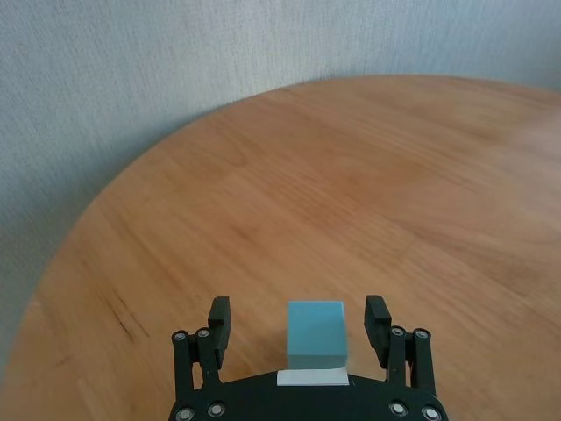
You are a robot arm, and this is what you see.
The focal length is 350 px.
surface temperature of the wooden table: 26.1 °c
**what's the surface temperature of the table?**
the table's surface temperature is 26.1 °c.

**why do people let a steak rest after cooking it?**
resting lets the juices settle back into the meat so fewer run out when you cut it.

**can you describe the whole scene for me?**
a black gripper with two open fingers reaches in from the bottom of the view, with a light blue block between them. they're over a wooden table with a curved edge. behind the table is a plain, pale blue-grey textured surface.

**Give me the range from the camera to the loose light blue block at (x=315, y=331). Report lengths in metres. Just the number.**
0.173

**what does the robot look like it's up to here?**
it looks like the gripper is lining up to grab a small blue block.

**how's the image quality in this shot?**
it's a bit soft and grainy, but everything is still easy enough to make out.

